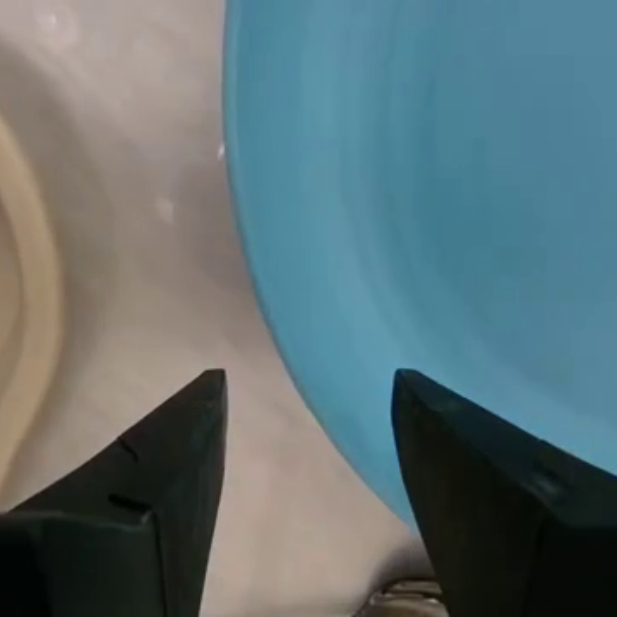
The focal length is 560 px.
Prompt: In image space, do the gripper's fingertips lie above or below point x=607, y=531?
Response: Above.

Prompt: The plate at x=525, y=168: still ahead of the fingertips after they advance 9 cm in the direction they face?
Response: No.

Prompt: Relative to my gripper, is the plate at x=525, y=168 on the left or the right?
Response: Right.

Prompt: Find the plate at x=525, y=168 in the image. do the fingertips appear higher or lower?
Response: Lower.

